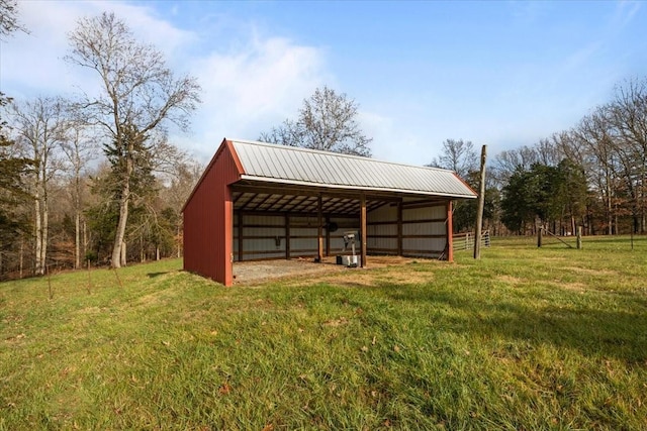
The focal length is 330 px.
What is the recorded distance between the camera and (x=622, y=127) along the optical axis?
93.9 feet

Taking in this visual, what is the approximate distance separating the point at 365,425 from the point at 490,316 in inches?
118

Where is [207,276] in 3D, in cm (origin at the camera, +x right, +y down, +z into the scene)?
(-370, 194, 1066)

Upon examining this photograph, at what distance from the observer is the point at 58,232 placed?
3312 centimetres

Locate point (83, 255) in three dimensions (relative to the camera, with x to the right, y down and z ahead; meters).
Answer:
(-21.61, 3.64, 30.06)

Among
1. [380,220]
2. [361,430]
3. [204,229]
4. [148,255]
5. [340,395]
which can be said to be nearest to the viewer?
[361,430]

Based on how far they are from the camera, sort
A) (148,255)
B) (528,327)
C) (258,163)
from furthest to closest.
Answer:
(148,255)
(258,163)
(528,327)

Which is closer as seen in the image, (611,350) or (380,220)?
(611,350)

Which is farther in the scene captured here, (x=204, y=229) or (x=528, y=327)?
(x=204, y=229)

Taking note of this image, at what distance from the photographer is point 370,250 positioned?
18.5m

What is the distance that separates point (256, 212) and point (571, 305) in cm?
1301

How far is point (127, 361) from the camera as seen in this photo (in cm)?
430

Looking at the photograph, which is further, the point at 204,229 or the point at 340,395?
the point at 204,229

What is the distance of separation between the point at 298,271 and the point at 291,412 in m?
7.73

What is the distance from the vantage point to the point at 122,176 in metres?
20.9

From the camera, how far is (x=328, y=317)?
520 centimetres

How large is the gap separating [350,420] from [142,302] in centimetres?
706

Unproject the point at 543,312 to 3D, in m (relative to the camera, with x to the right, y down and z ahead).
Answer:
(3.37, 1.49, 5.12)

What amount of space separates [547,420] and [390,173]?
33.7 feet

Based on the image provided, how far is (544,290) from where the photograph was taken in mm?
6688

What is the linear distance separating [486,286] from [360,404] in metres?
5.13

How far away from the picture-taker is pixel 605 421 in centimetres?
265

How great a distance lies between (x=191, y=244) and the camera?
41.8 feet
